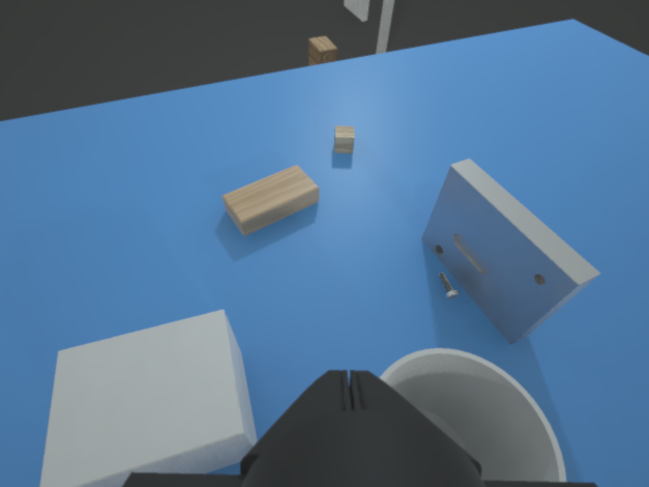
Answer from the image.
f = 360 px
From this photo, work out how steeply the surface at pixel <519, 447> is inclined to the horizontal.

about 87 deg

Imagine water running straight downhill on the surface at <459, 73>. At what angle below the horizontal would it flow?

about 0 deg

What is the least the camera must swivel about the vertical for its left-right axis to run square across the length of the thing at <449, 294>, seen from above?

about 17 deg

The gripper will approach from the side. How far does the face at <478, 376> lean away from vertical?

about 2 deg

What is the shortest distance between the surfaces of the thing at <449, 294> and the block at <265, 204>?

about 158 millimeters

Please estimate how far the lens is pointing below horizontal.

about 52 deg

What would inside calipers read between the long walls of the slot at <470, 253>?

about 15 millimeters

